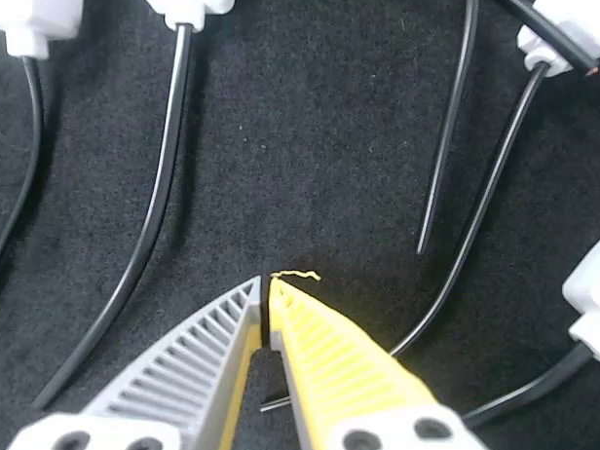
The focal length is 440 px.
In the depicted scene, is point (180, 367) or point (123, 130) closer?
point (180, 367)

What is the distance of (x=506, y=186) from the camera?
5.44 inches

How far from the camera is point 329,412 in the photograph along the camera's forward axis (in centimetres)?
8.1

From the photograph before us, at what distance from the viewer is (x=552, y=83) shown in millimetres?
141

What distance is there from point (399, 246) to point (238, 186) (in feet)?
0.181

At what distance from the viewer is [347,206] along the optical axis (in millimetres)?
140

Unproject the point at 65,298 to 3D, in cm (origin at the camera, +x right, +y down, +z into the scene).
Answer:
(-7.6, 2.4, 14.3)

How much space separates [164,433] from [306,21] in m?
0.129

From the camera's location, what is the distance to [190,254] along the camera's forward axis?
14.2 centimetres

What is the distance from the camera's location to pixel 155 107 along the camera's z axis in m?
0.147

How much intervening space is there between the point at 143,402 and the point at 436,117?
11.6 cm

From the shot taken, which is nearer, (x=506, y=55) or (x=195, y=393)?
(x=195, y=393)

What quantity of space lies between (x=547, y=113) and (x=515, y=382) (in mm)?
83

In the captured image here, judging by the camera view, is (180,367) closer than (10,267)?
Yes

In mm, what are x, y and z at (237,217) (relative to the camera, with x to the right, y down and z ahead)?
(-20, -2, 142)

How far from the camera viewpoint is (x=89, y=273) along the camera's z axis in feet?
0.471

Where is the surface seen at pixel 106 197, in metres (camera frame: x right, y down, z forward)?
(-0.064, -0.009, 0.145)

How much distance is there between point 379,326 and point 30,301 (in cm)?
11.3

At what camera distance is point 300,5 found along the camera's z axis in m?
0.147

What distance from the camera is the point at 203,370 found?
0.091 m
